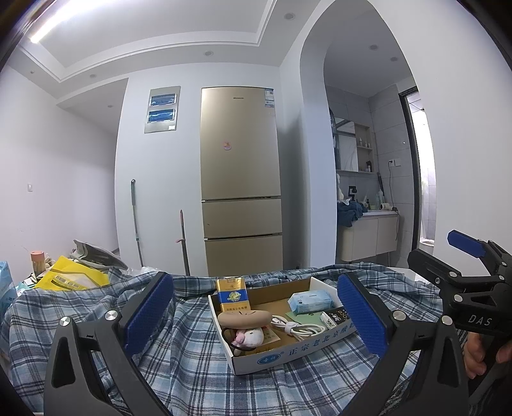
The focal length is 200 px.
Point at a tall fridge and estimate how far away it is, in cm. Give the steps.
Pixel: (240, 185)
Endpoints: (201, 182), (279, 179)
Apparent size = sqrt((279 - 201)^2 + (182 - 179)^2) = 78 px
Physical size ≈ 52.0 cm
Distance from the camera = focal length * physical size / apparent size = 200 * 52.0 / 78 = 133.3 cm
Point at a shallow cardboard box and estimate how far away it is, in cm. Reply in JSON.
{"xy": [272, 298], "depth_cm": 40.3}
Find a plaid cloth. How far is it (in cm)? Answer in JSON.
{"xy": [184, 366], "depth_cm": 20.3}
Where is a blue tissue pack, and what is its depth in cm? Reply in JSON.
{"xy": [312, 301], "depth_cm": 34.2}
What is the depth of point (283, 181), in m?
1.862
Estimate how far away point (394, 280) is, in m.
0.365
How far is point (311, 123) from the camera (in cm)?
140.5
